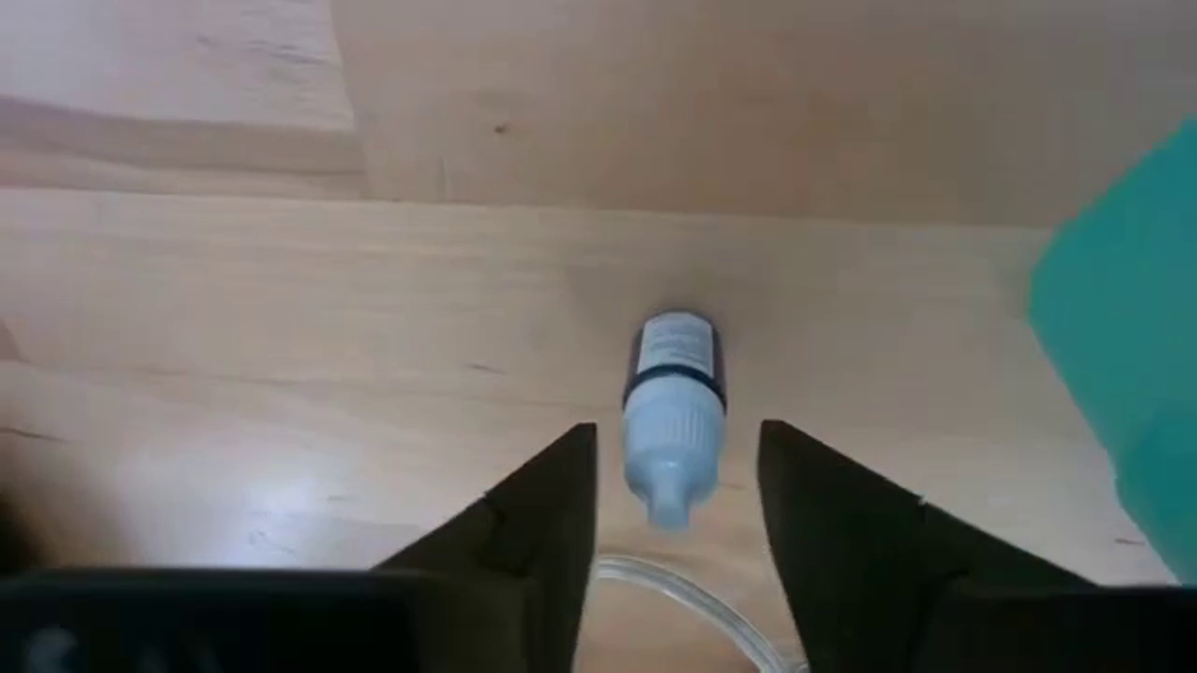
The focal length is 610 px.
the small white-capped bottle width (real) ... 0.7 inches
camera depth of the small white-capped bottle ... 3.9 inches
